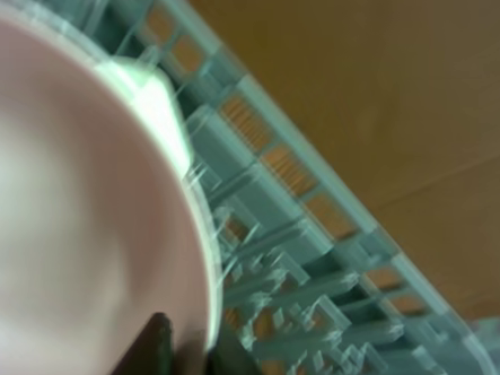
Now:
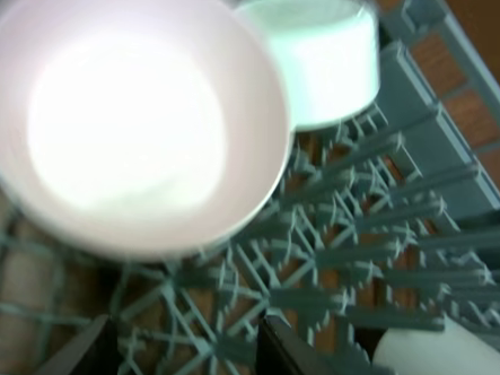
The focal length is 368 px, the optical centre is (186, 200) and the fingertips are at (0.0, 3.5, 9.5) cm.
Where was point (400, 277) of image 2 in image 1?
[267, 349]
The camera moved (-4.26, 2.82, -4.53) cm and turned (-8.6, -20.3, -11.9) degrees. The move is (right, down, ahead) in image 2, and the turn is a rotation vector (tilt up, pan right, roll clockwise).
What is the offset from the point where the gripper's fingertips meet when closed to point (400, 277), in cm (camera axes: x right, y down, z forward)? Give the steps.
Same point in image 1: (267, 349)
Lens distortion: small
Without the rotation = (267, 349) rotated by (8.6, 20.3, 11.9) degrees = (380, 332)
Parallax in y = 332 - 277 = 55 px
Pixels from centre = 332 - 200 = 132 px
Depth = (focal length * move down - pixels from centre * move ahead) / parallax = (368 * 2.82 - 132 * (-4.53)) / 55 = (1037.76 - (-597.96)) / 55 = 1635.72 / 55 = 29.7 cm
Right of the camera: about 17.4 cm
Down from the camera: about 6.3 cm
From the fingertips = (right, down, depth) - fingertips = (17.4, 6.3, 29.7) - (0.0, 3.5, 9.5) = (17.4, 2.8, 20.2) cm
Is that point where the fingertips would close? no
